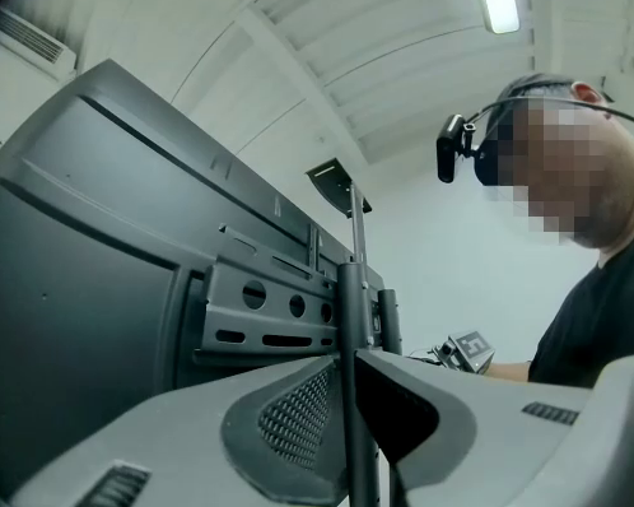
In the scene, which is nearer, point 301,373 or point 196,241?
point 301,373

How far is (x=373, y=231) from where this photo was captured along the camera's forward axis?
1268 mm

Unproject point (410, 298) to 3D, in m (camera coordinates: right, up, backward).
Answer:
(0.523, -0.255, -0.979)

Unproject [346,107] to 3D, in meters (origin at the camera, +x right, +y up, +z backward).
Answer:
(0.193, 1.093, -1.234)

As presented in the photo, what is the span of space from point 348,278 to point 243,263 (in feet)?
0.568

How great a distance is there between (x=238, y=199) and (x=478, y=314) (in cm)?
110.6

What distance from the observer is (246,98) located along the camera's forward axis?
1183 millimetres

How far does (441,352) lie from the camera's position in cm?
29.3

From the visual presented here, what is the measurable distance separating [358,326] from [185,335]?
22.8cm

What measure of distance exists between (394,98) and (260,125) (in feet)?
3.421

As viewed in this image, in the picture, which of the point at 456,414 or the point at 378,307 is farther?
the point at 378,307

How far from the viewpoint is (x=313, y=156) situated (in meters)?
1.653

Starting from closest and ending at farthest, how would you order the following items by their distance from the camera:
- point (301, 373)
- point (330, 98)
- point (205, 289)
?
point (301, 373) < point (205, 289) < point (330, 98)

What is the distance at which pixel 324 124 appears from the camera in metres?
1.373

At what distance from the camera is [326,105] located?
1106 millimetres

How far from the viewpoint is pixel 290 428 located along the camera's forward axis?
0.222 feet

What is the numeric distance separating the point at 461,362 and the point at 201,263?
437 millimetres

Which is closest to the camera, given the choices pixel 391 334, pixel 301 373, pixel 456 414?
pixel 456 414

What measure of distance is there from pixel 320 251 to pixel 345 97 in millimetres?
1359

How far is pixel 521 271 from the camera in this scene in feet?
2.151

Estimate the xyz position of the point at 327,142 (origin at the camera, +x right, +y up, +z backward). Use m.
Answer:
(0.073, 0.953, -1.518)

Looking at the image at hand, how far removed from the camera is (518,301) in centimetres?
62.9

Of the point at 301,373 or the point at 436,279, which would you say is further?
the point at 436,279
